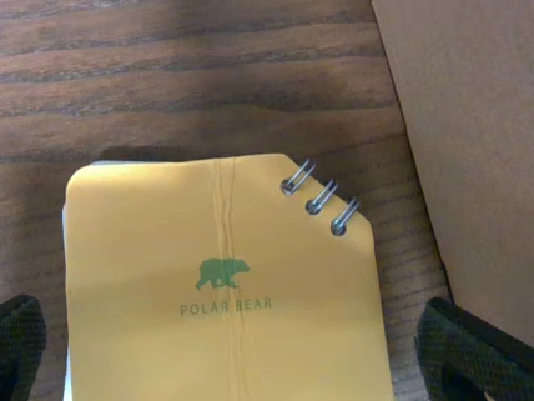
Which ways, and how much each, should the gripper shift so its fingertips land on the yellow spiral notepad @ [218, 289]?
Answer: Left 0.1 cm, up 0.1 cm and forward 1.0 cm.
